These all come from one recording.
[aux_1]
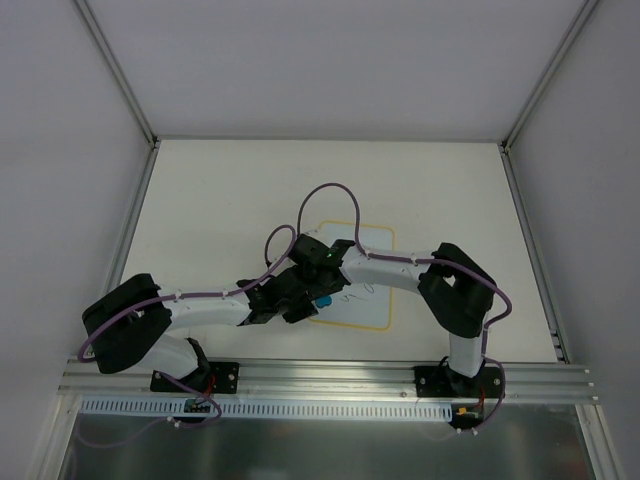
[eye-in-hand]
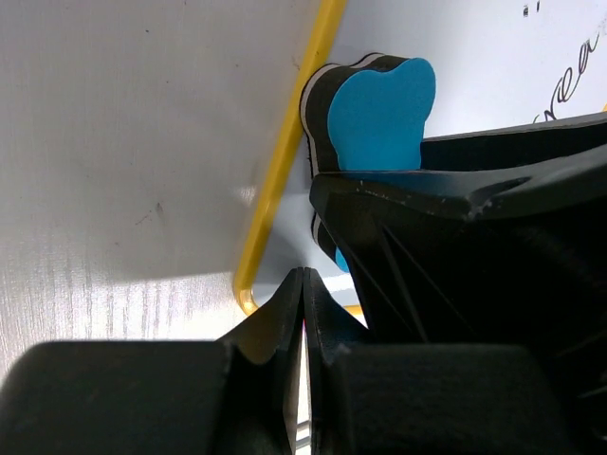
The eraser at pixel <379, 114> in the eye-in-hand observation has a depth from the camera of 0.115 m.
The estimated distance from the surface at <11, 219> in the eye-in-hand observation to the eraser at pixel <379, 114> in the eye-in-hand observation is 0.106 m.
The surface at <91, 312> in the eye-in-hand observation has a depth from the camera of 0.117 m.
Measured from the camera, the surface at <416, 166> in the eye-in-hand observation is 0.131 m away.
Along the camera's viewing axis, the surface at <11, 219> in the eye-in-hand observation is 0.094 m out.
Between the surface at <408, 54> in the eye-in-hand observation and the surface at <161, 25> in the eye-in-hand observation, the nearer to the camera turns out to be the surface at <161, 25> in the eye-in-hand observation.
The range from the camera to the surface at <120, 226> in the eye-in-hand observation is 0.109 m.
